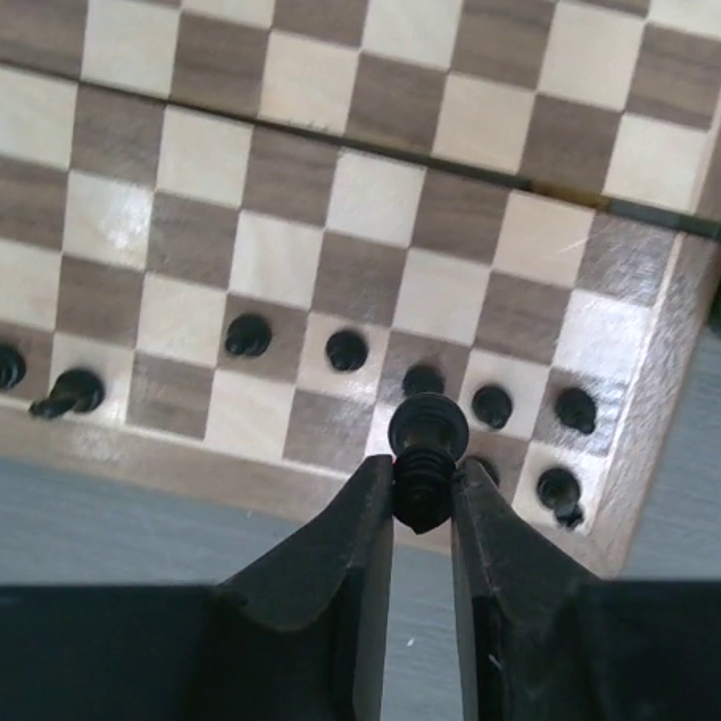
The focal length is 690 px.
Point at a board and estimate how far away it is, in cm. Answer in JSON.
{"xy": [131, 218], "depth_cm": 24.4}
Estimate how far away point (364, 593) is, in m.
0.082
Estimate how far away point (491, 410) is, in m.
0.255
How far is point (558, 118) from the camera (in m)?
0.235
